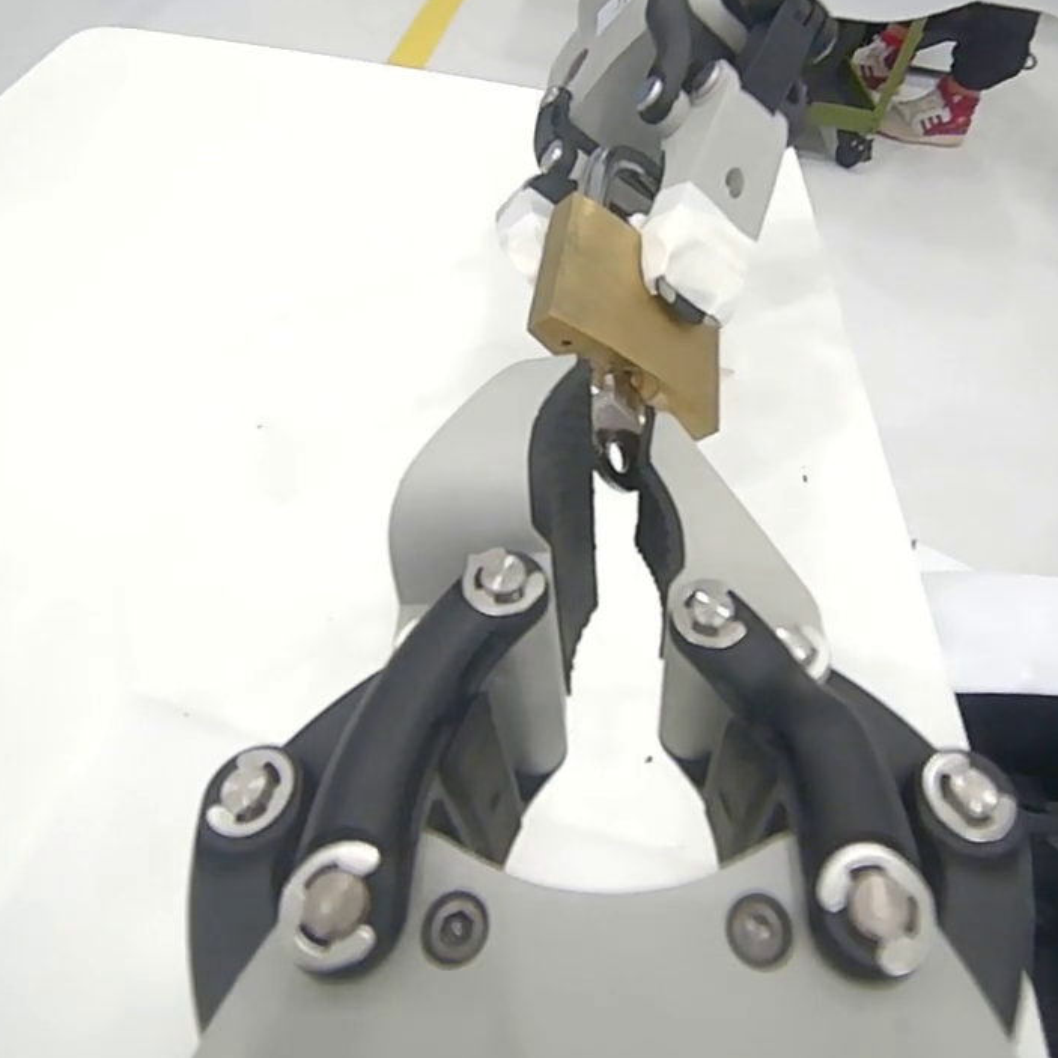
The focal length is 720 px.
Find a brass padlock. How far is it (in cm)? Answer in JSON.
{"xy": [595, 309], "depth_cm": 13.3}
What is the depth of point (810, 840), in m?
0.07
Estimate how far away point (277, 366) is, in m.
0.37
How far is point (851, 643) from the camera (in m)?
0.33
